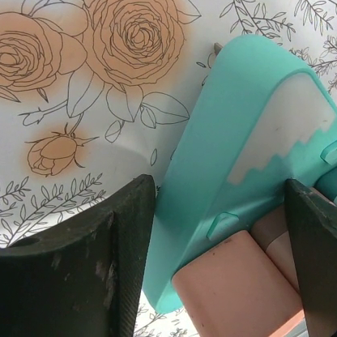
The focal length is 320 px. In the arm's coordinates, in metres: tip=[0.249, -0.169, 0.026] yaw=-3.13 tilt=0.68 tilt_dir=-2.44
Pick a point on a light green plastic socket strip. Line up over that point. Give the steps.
Light green plastic socket strip: at (235, 94)
Where the gripper would land: (218, 183)
Gap right in the image ≈ -0.002 m
Gap up in the image ≈ 0.049 m
Image right, in the arm's axes = (cos(yaw), sin(yaw)) = (cos(-3.13), sin(-3.13)) = (-1.000, -0.012)
Image up, in the arm's axes = (-sin(yaw), cos(yaw)) = (0.012, -1.000)
Move = gap right * image right + gap up * image up = -0.002 * (-1.000, -0.012) + 0.049 * (0.012, -1.000) = (0.003, -0.049) m
Goal = tip + move = (0.249, -0.169) + (0.003, -0.049) = (0.252, -0.218) m
Length of the move = sqrt(0.003^2 + (-0.049)^2) = 0.049 m
Lined up before moving (within 0.02 m)? 0.049 >= 0.02, so no
